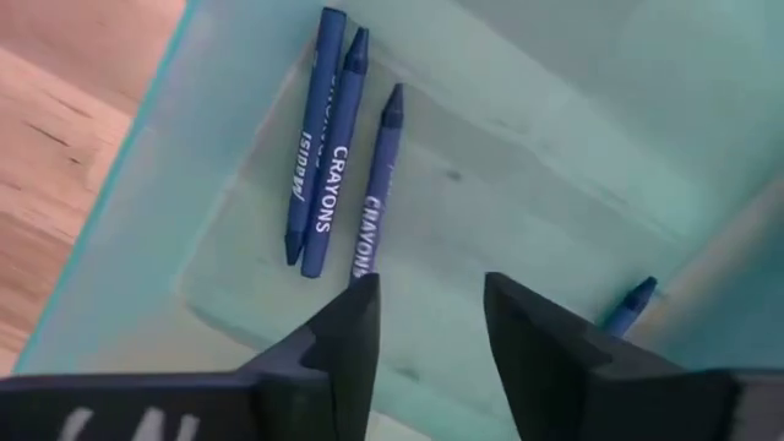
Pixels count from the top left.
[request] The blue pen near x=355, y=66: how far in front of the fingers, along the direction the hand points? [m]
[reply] About 0.039 metres.
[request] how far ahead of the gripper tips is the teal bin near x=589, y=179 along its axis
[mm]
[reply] About 50 millimetres.
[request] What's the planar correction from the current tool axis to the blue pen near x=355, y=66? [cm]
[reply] Left: 2.5 centimetres and up: 5.8 centimetres.
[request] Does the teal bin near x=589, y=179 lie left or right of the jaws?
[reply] Right.
